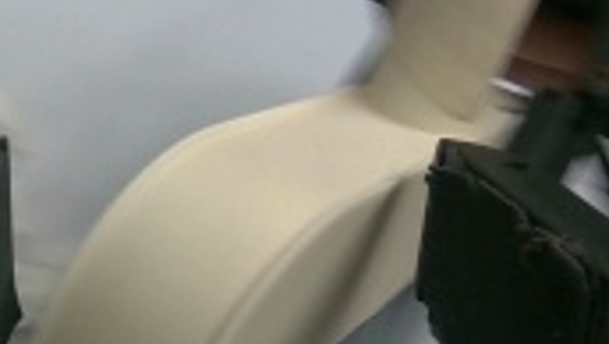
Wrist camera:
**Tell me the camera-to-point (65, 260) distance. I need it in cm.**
27 centimetres.

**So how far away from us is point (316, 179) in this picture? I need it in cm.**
11 centimetres.

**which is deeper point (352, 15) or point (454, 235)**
Point (352, 15).

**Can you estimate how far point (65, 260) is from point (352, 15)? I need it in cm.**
33 centimetres.

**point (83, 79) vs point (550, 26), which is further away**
Point (83, 79).

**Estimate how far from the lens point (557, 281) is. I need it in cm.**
8 centimetres.

